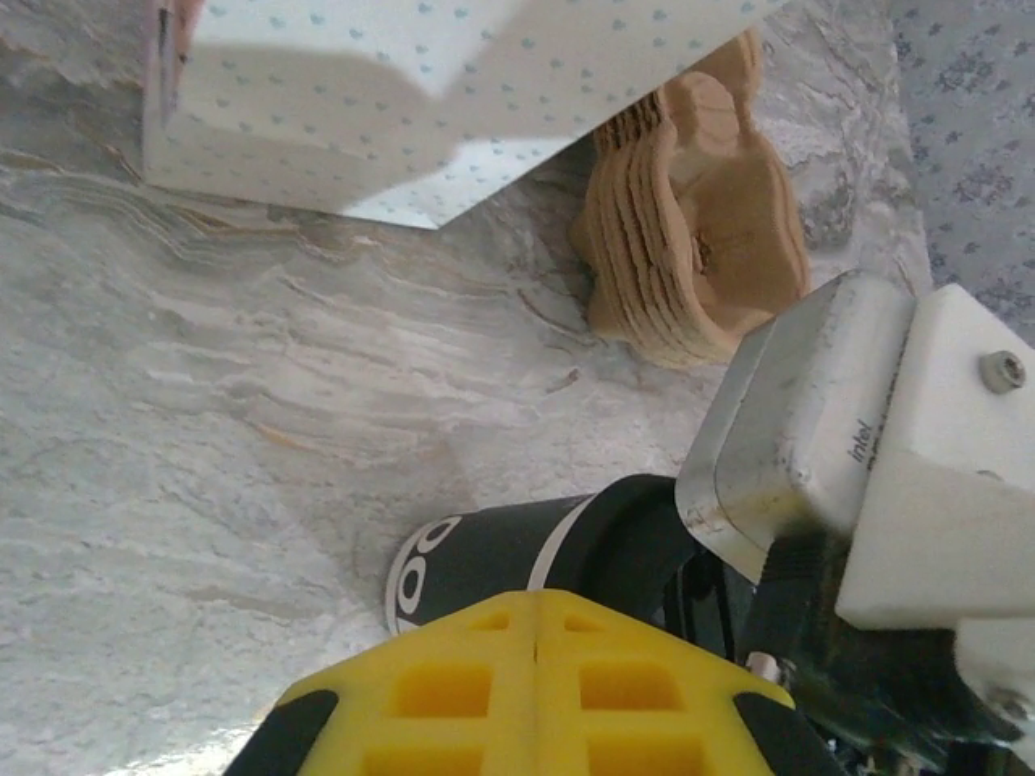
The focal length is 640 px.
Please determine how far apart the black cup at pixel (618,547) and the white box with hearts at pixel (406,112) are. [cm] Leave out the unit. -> 13.5
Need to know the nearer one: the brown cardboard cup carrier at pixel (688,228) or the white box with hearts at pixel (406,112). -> white box with hearts
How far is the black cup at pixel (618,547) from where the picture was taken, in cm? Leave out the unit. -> 16.4
